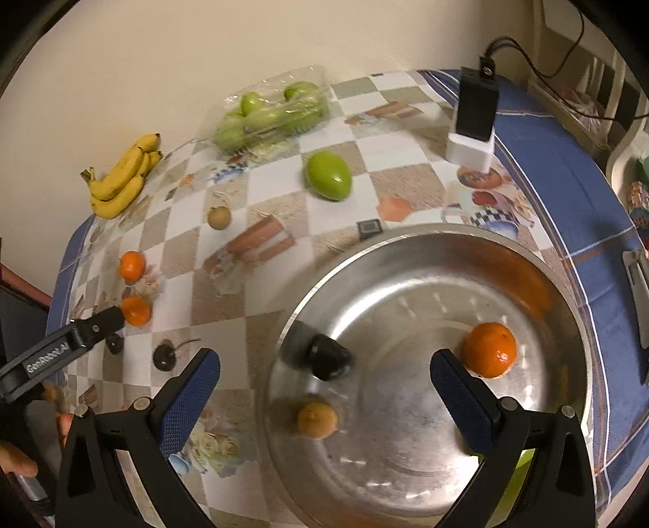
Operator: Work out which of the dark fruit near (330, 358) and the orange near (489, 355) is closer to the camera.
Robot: The orange.
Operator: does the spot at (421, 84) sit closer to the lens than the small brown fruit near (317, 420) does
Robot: No.
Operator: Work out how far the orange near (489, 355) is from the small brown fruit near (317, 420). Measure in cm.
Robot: 11.4 centimeters.
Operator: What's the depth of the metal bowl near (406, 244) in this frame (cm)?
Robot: 16.2 centimeters.
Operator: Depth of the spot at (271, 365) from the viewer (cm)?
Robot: 15.1 centimeters.
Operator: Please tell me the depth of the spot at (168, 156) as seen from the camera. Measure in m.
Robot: 0.400 meters.
